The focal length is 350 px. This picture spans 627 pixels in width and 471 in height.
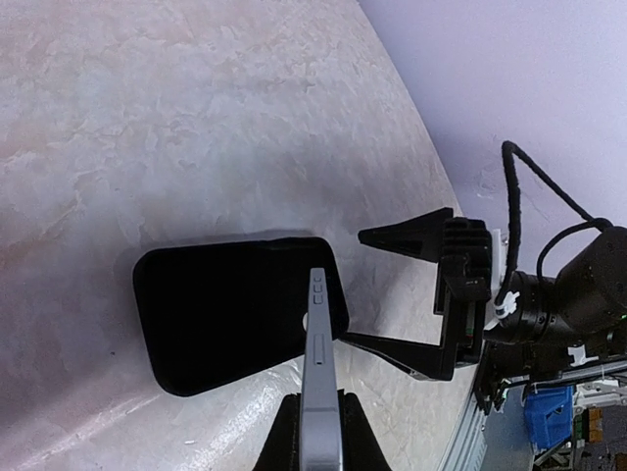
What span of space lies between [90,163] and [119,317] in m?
0.08

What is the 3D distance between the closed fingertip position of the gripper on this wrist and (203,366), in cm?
9.9

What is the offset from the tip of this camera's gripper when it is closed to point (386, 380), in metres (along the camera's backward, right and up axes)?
(-0.196, 0.064, -0.080)

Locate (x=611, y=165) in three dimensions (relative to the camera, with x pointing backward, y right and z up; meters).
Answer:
(-0.465, 0.550, 0.130)

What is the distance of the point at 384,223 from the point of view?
360 mm

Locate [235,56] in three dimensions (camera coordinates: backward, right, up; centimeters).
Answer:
(-26.1, -6.7, 15.1)

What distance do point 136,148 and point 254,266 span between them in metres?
0.10

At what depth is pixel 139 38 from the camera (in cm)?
19.3

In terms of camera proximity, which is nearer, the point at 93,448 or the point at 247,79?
the point at 93,448

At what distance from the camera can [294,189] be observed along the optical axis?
0.27m

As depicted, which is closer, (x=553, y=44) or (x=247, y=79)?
(x=247, y=79)

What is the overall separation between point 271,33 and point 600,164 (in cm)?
60.1

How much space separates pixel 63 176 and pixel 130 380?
107 mm

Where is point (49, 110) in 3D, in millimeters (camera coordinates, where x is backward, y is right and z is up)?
(-140, -143, 68)

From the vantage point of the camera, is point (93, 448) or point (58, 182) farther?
point (58, 182)

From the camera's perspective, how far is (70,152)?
0.480 feet

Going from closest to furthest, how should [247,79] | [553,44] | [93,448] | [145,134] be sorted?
[93,448], [145,134], [247,79], [553,44]

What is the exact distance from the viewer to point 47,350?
0.12 meters

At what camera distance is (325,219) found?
0.948 ft

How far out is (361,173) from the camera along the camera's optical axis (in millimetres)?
354

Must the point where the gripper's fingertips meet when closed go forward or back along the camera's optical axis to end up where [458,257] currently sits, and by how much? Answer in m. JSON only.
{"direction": "forward", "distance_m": 0.070}

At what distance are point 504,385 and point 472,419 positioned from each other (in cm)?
11.3

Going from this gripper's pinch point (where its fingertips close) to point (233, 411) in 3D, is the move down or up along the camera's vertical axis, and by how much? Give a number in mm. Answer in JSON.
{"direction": "down", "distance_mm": 50}

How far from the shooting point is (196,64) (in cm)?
22.7

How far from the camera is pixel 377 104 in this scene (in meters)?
0.45

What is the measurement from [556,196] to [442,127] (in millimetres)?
268

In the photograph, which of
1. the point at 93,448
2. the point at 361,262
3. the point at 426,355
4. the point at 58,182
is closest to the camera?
the point at 93,448
